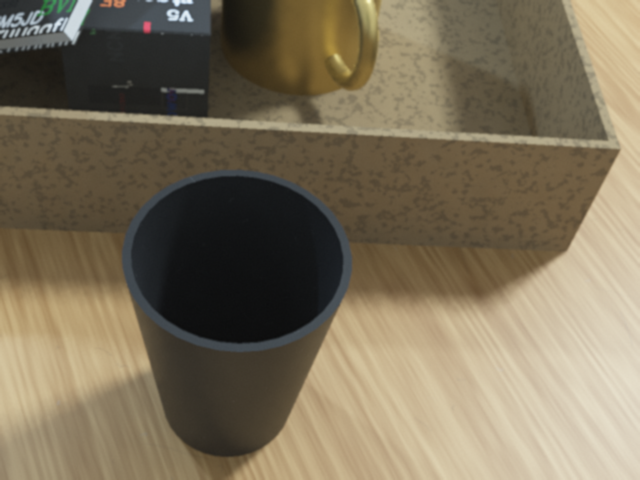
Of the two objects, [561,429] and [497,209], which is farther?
[497,209]

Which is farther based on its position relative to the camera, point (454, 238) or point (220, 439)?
point (454, 238)

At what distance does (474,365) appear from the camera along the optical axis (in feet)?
1.368

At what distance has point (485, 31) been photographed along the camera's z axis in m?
0.569

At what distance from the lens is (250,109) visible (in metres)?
0.501

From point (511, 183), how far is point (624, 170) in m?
0.118

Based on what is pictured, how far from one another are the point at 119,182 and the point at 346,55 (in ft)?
0.513

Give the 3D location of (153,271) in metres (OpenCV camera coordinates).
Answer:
(-0.062, 0.012, 0.340)

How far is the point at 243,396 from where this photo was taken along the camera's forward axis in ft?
1.054

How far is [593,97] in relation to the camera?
0.430 m

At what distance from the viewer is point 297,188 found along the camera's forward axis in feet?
1.102

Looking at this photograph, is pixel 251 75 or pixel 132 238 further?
pixel 251 75

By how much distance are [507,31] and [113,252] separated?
0.935ft

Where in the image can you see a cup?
(236, 291)

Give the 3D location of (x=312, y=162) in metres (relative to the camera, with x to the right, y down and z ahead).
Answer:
(-0.003, -0.035, 0.407)

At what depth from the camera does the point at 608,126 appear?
417 millimetres

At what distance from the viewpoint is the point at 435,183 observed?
1.384ft

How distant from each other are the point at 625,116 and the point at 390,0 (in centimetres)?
16.2
